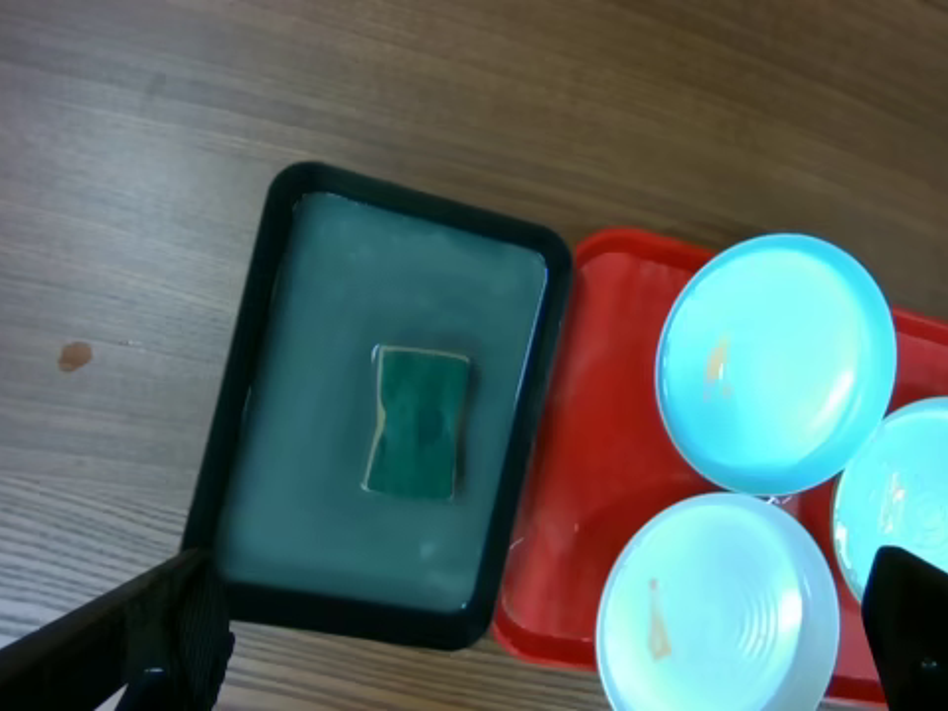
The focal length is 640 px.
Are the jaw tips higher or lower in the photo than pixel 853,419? lower
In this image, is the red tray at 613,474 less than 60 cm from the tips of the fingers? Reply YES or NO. YES
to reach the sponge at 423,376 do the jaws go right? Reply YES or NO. NO
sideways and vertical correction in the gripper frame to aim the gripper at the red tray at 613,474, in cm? 4.7 cm right and 19.9 cm down
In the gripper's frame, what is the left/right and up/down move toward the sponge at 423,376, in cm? 7.5 cm left and 11.1 cm down
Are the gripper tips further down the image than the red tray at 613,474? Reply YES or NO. YES
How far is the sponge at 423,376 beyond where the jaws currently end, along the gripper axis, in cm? 27.7 cm
